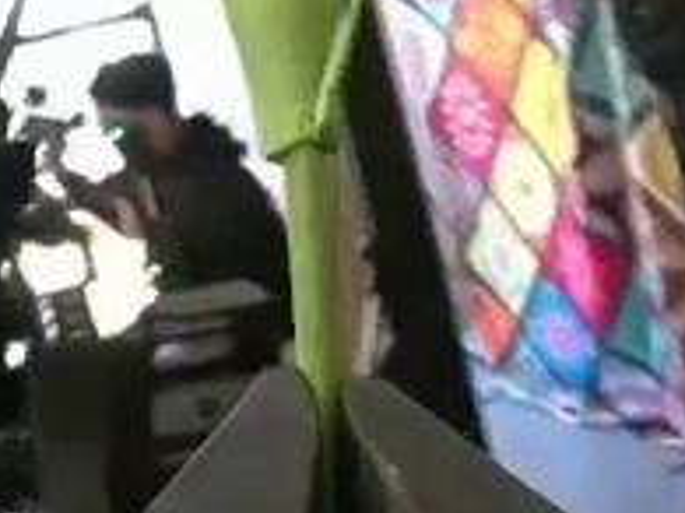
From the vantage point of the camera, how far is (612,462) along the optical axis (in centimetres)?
318.8

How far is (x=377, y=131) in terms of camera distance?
670 mm

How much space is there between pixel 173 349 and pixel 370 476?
186 millimetres

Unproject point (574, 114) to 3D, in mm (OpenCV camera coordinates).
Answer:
(589, -370, 3019)

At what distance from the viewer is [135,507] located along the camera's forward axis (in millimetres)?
241

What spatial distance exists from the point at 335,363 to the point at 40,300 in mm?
172

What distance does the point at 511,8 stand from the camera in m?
3.140

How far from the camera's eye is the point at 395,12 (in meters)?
3.745

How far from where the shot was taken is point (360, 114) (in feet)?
2.191

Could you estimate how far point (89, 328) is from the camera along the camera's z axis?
0.264 metres

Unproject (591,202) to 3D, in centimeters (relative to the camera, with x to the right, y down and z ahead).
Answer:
(64.1, -14.4, 306.6)

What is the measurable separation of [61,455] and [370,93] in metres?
0.459

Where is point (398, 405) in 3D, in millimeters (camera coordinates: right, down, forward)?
(4, 13, 97)

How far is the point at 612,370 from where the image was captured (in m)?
3.208

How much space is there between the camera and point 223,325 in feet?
0.904
